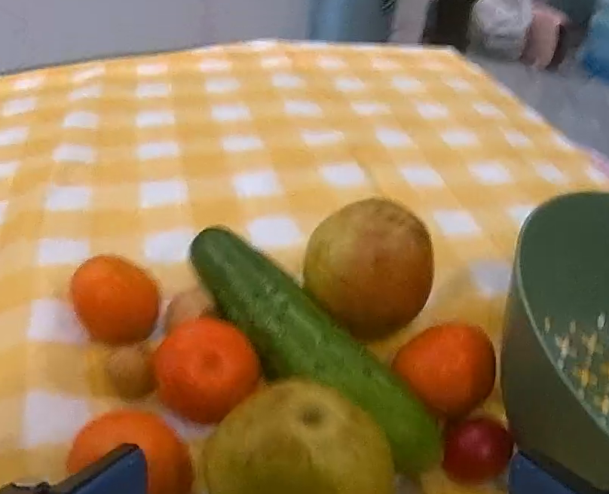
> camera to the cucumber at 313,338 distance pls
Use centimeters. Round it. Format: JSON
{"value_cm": 23}
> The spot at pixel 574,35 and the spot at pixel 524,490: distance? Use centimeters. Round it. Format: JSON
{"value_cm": 272}
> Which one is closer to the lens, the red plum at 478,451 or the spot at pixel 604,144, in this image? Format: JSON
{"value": "red plum at 478,451"}
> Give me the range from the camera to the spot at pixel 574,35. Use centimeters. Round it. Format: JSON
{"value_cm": 231}
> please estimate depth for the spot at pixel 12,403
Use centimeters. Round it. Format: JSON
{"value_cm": 22}
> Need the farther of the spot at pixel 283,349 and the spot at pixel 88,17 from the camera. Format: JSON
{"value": "spot at pixel 88,17"}
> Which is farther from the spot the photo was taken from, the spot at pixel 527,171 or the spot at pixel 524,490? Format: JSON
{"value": "spot at pixel 527,171"}
